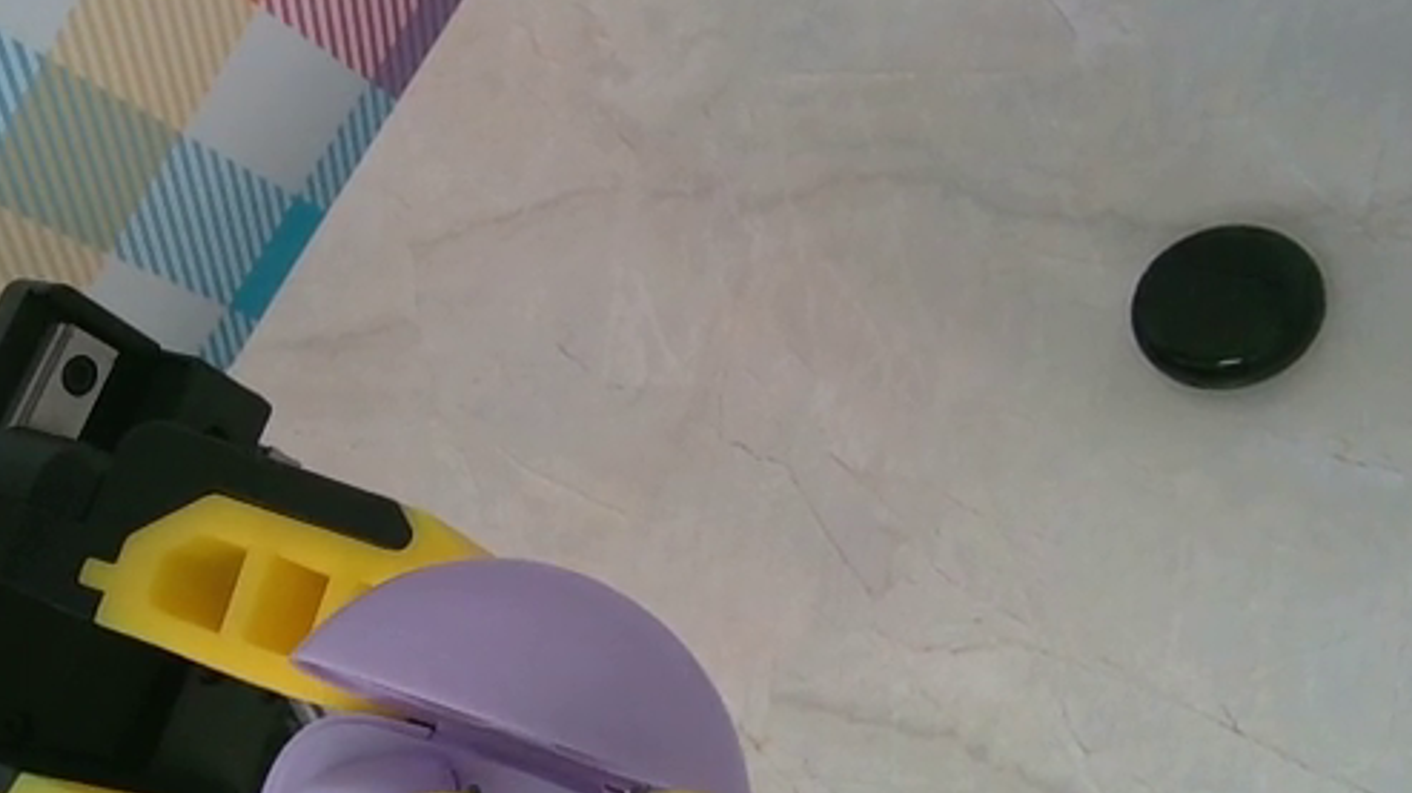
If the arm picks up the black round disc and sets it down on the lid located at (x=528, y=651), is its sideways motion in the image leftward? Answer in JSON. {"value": "yes"}
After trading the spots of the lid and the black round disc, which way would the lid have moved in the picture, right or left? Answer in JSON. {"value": "right"}
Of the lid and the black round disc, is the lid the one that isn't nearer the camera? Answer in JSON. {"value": "no"}
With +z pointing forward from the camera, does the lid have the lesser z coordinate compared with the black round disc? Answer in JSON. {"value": "yes"}
